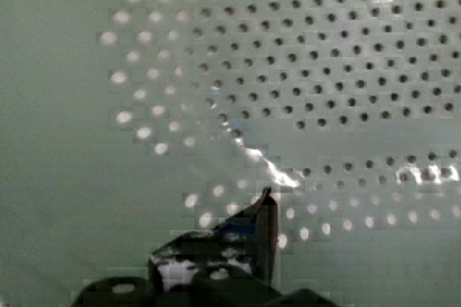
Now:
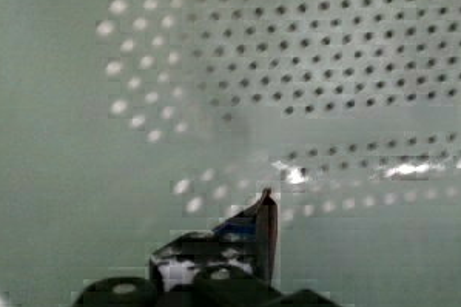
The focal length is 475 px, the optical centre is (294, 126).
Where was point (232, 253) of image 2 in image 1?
on the gripper
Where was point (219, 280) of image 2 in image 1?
on the gripper
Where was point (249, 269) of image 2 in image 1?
on the gripper
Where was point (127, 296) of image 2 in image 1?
on the gripper
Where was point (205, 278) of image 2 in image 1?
on the gripper
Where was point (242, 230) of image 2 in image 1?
on the gripper
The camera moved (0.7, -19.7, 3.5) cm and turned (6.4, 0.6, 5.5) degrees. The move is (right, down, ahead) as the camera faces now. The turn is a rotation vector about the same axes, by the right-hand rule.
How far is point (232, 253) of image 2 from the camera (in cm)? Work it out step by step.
Match in image 1: it moves with the camera, so can't triangulate
Depth ≈ 11.4 cm
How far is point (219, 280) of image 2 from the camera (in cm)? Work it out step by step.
Match in image 1: it moves with the camera, so can't triangulate
Depth ≈ 10.0 cm
